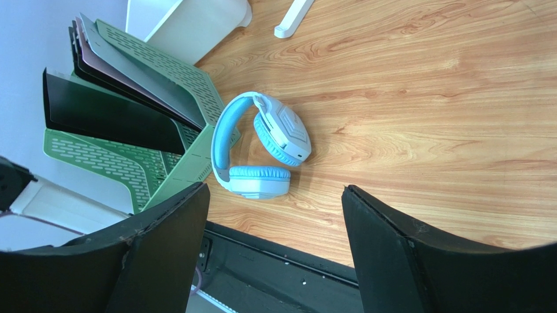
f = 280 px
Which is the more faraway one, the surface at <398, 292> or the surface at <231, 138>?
surface at <231, 138>
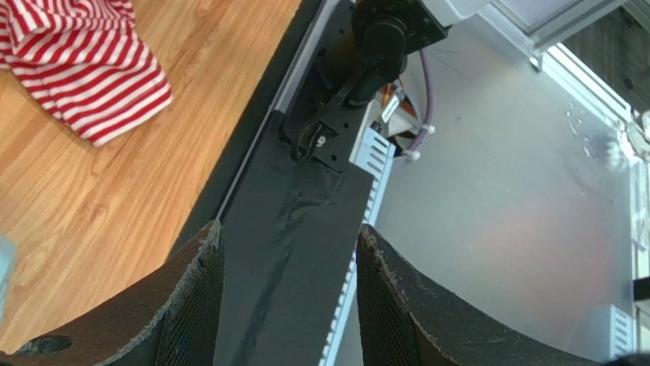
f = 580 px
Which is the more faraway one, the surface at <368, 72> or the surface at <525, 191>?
surface at <525, 191>
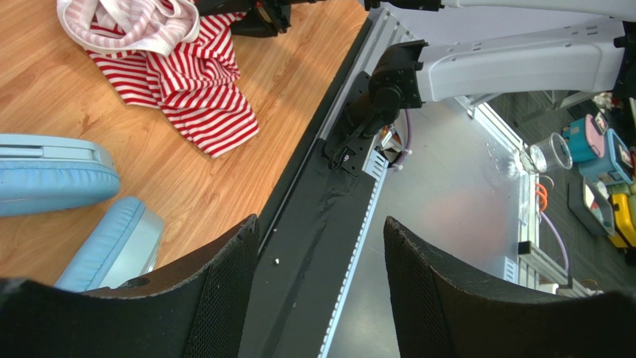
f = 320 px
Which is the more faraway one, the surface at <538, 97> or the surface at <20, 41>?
surface at <538, 97>
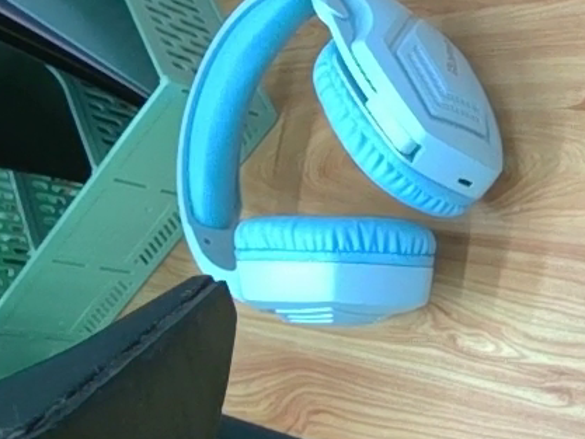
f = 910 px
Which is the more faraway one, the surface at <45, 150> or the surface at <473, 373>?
surface at <45, 150>
